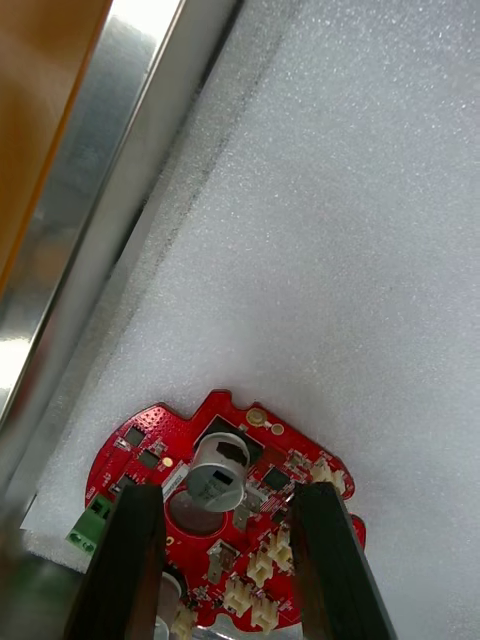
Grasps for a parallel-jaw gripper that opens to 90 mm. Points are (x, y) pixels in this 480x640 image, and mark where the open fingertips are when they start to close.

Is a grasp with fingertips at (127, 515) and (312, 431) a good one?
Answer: Yes

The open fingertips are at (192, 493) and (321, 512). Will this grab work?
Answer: No

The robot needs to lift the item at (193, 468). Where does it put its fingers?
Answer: [[144, 481], [283, 460]]

